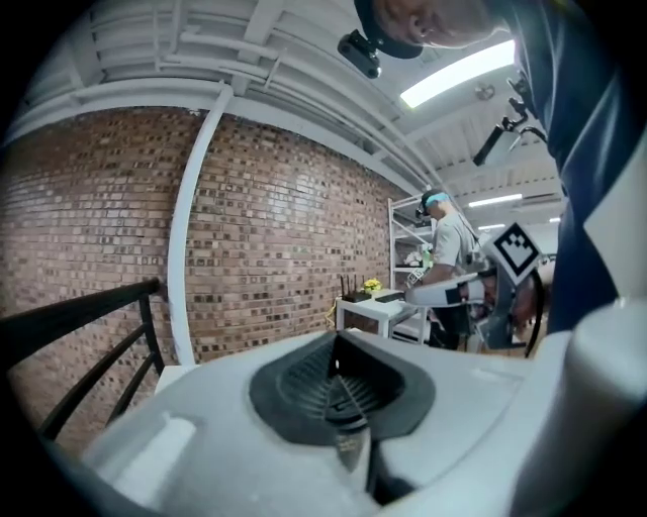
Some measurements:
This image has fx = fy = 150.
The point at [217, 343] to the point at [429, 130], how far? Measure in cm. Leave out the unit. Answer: 292.0
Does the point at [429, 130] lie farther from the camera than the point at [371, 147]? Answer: No
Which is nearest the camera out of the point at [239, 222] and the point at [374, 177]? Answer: point at [239, 222]
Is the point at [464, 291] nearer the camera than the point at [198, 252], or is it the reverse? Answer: point at [464, 291]
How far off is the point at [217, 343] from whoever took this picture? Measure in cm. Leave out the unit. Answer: 85.0
